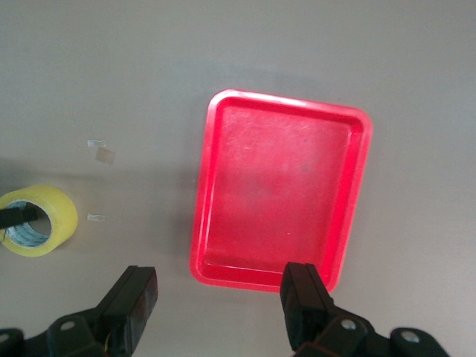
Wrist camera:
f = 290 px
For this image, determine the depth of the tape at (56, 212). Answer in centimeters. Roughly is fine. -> The tape at (56, 212) sits about 45 centimeters away.
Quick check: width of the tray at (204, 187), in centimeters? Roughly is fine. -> I'd estimate 27 centimeters.
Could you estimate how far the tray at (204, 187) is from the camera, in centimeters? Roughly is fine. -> Maybe 47 centimeters.
